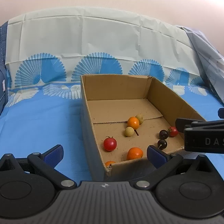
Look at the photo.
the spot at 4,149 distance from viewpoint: 26 centimetres
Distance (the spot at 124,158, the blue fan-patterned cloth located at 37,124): 30 centimetres
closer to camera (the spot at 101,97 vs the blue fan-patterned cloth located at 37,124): the blue fan-patterned cloth located at 37,124
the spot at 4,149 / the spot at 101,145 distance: 29 centimetres
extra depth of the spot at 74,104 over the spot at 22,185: 44 centimetres
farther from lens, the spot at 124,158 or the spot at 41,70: the spot at 41,70
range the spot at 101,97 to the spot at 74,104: 11 centimetres
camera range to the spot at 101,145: 32 centimetres
